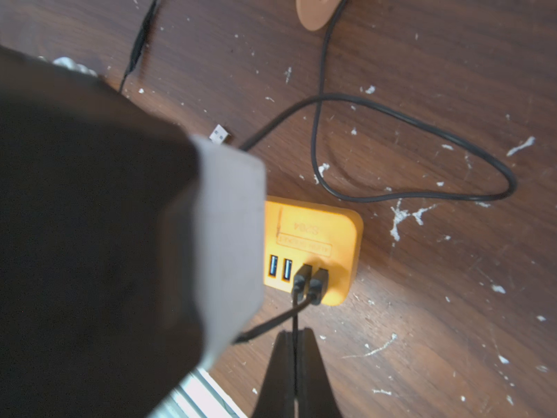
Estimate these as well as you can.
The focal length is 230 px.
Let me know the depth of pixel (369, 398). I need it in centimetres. 15.4 cm
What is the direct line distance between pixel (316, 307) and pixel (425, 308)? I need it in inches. 2.6 in
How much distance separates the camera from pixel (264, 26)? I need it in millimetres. 167 mm
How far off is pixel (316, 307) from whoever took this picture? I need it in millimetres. 164 mm
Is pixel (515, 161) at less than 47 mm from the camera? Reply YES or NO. NO
